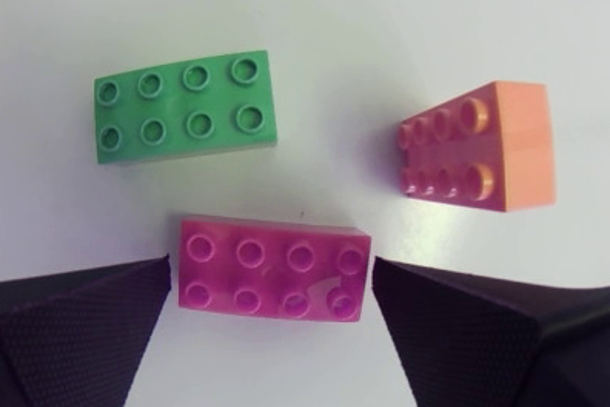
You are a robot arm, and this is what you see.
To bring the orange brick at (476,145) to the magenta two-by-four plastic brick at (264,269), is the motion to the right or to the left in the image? Left.
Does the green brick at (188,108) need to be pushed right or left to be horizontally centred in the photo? Right.
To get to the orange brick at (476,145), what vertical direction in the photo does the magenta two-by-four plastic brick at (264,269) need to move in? Up.
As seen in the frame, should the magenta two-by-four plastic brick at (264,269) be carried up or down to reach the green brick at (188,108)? Up.
